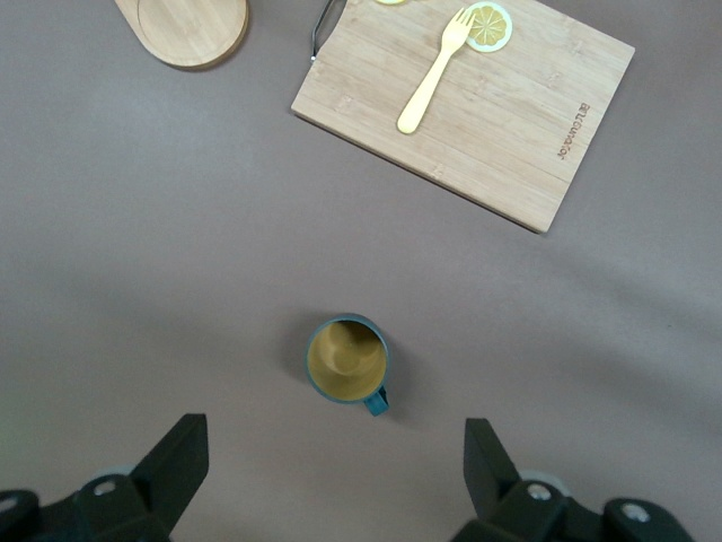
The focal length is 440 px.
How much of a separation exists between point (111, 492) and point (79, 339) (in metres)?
0.501

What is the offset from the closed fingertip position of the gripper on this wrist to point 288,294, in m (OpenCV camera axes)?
(-0.079, -0.041, 0.351)

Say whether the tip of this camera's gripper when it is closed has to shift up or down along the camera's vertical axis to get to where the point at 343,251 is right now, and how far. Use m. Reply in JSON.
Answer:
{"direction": "up", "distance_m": 0.091}

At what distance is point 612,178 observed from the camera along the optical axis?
1.676 ft

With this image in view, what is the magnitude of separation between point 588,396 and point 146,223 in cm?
56.1

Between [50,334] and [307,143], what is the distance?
1.253 ft

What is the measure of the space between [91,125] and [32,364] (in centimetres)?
29.3

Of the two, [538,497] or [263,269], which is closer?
[538,497]

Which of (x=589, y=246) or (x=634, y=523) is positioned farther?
(x=589, y=246)

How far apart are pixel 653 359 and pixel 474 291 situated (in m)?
0.226

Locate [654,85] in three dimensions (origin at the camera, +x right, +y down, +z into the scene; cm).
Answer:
(34.1, -22.4, 50.9)

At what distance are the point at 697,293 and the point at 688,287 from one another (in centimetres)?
1.2

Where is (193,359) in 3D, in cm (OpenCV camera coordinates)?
(-20.2, 9.9, 51.5)

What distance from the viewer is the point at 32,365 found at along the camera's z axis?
517mm

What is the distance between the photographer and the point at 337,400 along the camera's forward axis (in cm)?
42.5

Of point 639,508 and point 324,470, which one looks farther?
point 324,470

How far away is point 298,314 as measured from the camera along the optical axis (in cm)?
51.4

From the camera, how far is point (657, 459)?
0.508 metres

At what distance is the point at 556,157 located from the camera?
49.9cm

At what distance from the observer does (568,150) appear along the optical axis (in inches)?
19.63

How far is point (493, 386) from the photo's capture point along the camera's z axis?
511 mm

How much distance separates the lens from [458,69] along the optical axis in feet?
1.637

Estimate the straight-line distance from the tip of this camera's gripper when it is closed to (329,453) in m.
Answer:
0.378

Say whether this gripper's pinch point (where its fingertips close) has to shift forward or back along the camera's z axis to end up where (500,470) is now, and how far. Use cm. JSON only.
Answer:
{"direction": "back", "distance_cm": 4.8}

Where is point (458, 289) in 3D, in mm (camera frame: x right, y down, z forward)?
(110, 16, 513)
